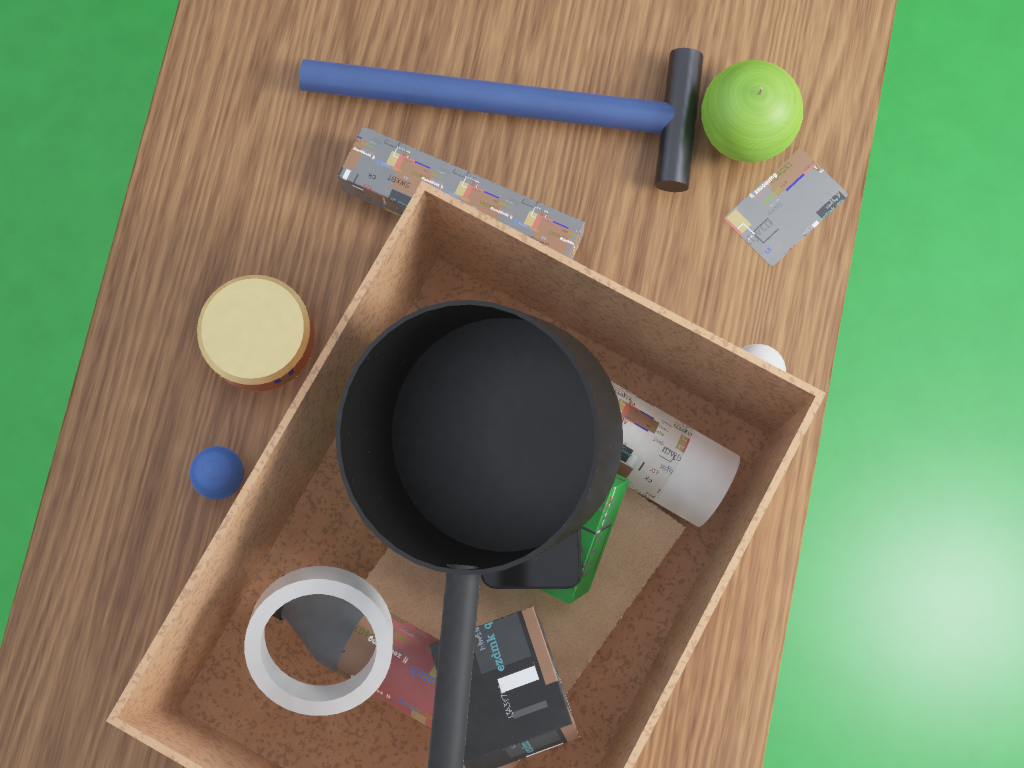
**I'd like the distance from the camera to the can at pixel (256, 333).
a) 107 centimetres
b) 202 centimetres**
a

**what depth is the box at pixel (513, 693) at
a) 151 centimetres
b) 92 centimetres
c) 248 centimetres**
b

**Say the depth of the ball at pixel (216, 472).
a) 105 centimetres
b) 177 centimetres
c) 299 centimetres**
a

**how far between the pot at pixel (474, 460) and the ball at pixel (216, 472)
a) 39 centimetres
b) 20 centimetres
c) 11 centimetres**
b

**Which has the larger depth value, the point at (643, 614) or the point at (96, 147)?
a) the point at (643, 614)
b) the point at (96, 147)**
b

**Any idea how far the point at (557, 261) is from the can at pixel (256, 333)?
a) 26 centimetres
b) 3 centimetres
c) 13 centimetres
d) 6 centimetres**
a

